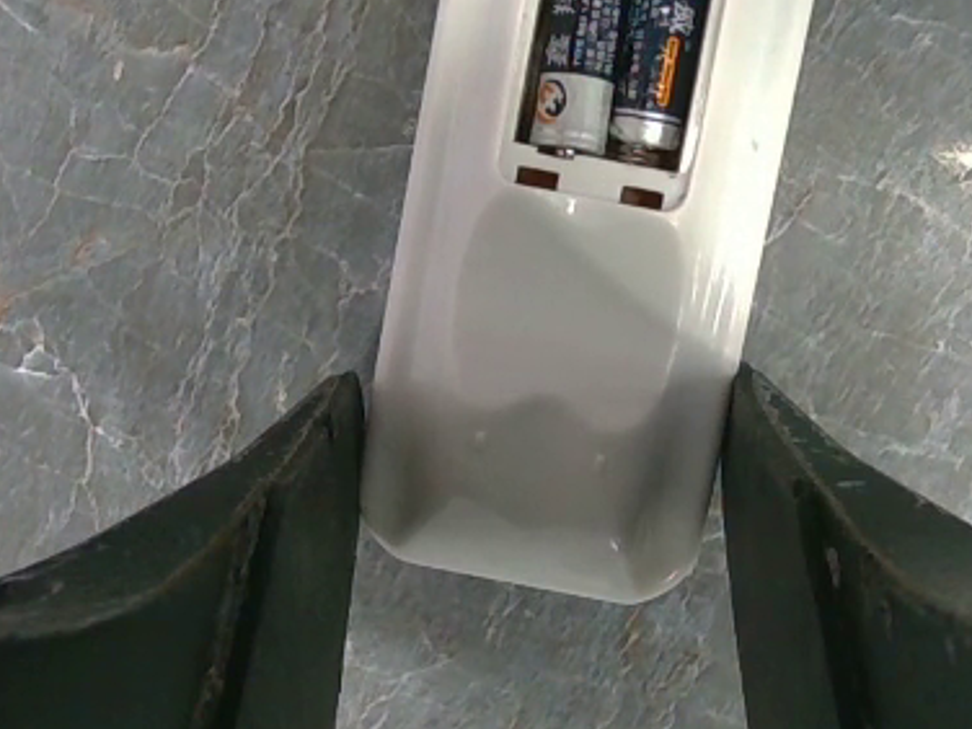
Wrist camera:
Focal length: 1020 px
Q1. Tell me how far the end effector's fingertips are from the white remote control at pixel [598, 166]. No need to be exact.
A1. around 0.04 m

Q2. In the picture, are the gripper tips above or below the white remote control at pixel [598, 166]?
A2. below

